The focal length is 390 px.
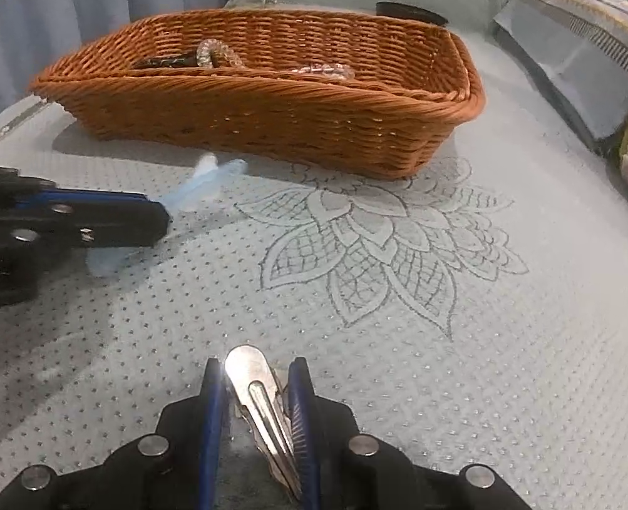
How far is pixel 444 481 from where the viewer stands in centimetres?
7.0

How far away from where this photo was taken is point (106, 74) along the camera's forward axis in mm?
181

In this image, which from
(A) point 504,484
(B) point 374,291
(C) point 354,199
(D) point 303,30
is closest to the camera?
(A) point 504,484

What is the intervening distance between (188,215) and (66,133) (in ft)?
0.585

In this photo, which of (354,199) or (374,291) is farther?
(354,199)

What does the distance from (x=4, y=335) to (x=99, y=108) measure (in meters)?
0.155

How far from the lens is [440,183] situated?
0.727ft

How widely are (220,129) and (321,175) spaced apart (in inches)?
2.52

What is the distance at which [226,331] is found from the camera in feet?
0.453

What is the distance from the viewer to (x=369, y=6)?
2.911ft

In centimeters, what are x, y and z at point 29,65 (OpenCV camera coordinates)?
(-49.1, -35.9, 49.0)

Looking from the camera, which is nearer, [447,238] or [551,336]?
[551,336]

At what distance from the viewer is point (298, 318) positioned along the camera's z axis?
5.70 inches

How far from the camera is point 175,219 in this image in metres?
0.181

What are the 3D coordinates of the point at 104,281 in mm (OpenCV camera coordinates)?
(-91, 11, 151)

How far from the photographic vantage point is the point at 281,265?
16.4 centimetres

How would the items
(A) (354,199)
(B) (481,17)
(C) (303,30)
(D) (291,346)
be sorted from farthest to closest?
(B) (481,17)
(C) (303,30)
(A) (354,199)
(D) (291,346)

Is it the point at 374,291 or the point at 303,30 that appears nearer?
the point at 374,291

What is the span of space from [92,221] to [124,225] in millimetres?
16

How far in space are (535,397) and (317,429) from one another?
9.9 cm

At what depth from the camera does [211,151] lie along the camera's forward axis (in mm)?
230

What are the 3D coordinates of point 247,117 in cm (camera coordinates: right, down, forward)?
(-3.3, -7.3, 19.4)

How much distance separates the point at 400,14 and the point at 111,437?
1.002 m
